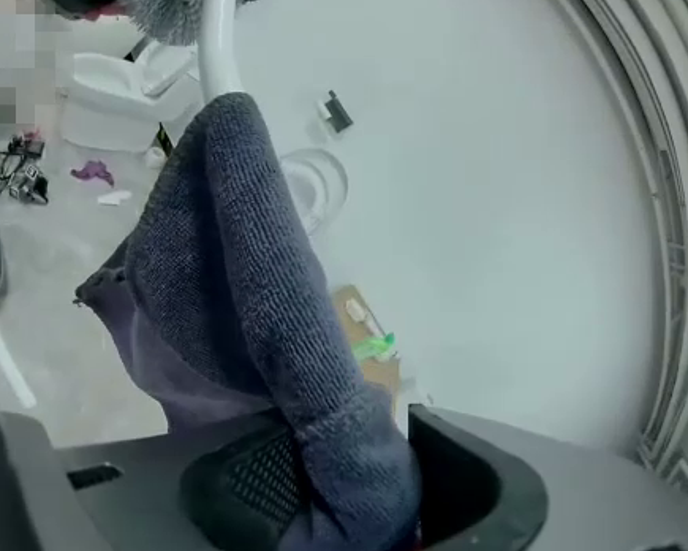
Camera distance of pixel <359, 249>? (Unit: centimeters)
125.5 centimeters.
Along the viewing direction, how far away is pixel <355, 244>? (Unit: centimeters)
125.3 centimeters.
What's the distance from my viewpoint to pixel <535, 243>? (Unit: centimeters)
103.3 centimeters.
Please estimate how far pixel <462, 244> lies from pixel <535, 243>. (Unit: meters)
0.409 meters.
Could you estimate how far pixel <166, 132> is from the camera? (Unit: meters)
1.252 meters.
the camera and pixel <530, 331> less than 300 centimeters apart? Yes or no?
Yes.
